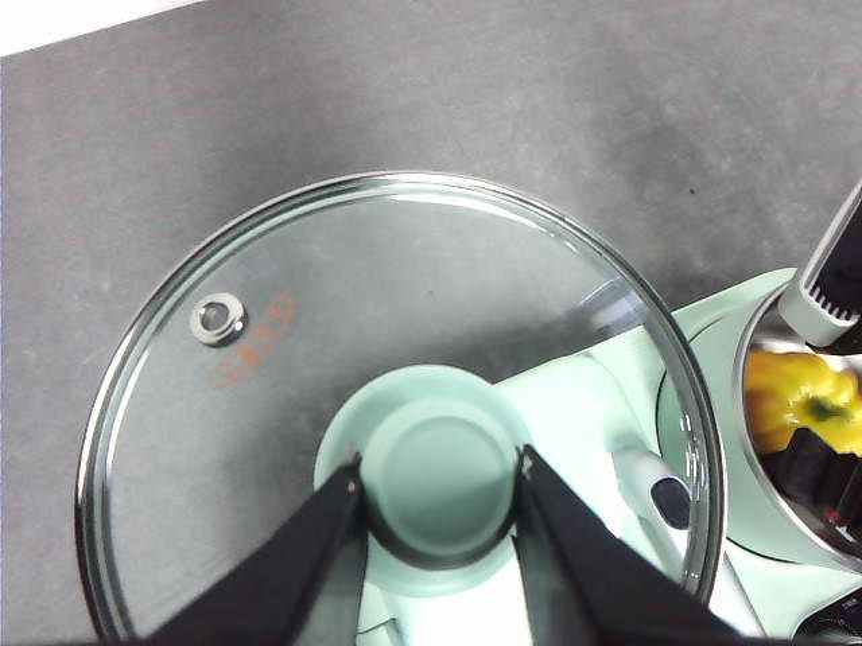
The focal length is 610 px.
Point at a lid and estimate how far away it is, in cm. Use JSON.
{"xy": [352, 281], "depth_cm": 15.5}
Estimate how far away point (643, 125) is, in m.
0.495
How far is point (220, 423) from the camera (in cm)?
14.9
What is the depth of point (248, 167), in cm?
45.4
